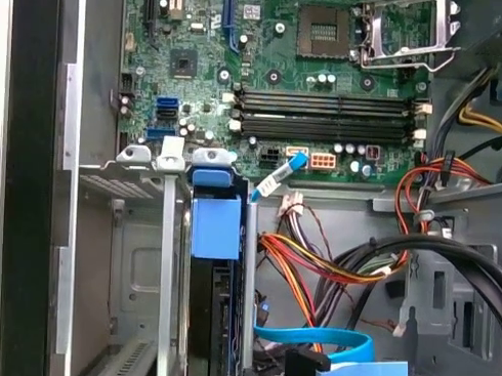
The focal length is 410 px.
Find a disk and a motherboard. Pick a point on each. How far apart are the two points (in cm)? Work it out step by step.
Disk: at (212, 297), depth ≈ 18.5 cm
Motherboard: at (309, 52), depth ≈ 32.3 cm
Gap in the image plane ≈ 19.1 cm
Depth gap = 32.3 - 18.5 = 13.8 cm
Distance = √(gap in the image plane² + depth gap²) = √(19.1² + 13.8²) = 23.6 cm
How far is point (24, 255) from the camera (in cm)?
16.2
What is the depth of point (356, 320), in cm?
33.3
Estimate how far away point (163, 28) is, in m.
0.318
